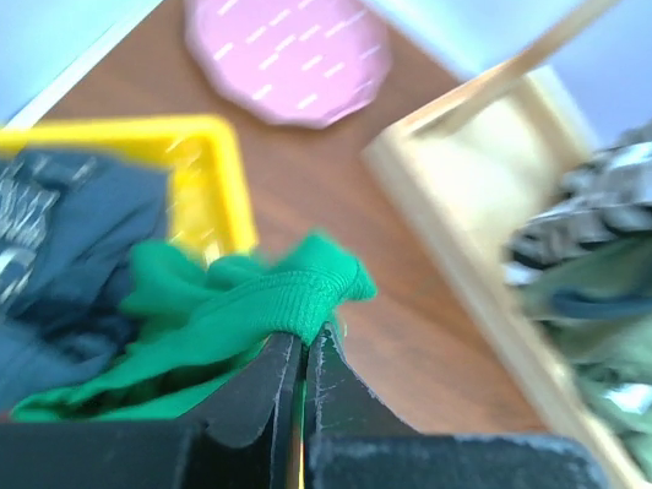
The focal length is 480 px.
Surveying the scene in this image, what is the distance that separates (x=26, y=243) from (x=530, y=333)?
413mm

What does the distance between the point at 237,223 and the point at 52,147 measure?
0.440 ft

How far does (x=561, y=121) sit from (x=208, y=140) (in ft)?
1.348

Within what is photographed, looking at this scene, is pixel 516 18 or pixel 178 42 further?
pixel 516 18

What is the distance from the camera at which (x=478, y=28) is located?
1.816 feet

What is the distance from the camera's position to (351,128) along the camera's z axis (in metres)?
0.489

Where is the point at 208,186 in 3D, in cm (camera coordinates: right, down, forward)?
(-9.5, -4.7, 38.9)

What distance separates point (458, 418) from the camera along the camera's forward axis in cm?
44.6

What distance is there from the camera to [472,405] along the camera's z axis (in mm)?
455

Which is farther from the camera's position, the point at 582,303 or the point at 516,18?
the point at 516,18

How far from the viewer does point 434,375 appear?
44.8 centimetres

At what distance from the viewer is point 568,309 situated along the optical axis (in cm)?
34.9

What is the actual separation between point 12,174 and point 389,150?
304 millimetres

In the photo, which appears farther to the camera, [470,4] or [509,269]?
[470,4]

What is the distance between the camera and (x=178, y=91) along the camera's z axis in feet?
1.410

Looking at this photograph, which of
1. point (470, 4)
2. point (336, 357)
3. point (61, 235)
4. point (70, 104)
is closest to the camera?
point (336, 357)

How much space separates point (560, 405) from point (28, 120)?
1.740ft

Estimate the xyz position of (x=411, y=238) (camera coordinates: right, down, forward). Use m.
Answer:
(0.086, -0.006, 0.480)

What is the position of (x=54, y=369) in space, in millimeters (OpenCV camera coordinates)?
(-151, 70, 266)

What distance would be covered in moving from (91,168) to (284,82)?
20.5 cm

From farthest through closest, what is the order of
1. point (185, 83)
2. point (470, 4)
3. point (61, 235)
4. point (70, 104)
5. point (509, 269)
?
point (470, 4) > point (509, 269) > point (185, 83) > point (70, 104) > point (61, 235)

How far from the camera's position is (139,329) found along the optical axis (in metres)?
0.315

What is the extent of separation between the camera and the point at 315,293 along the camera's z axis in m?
0.139
